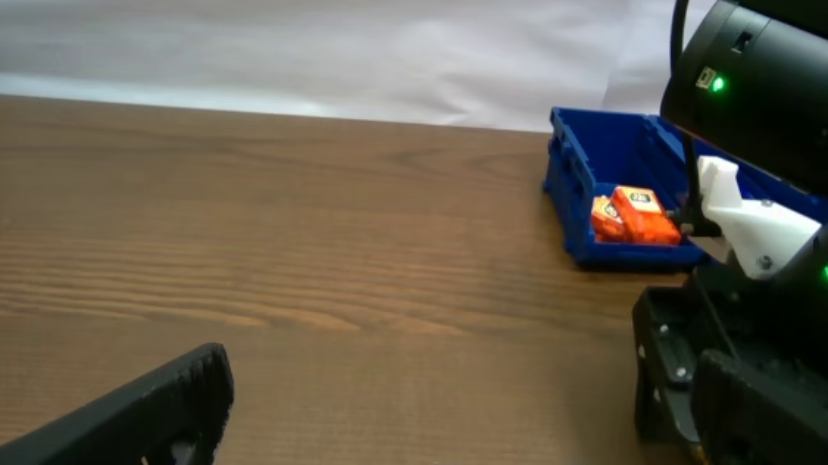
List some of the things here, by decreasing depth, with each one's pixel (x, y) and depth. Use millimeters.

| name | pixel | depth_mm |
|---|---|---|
| blue plastic crate | [591, 153] | 488 |
| orange snack packet | [608, 225] | 388 |

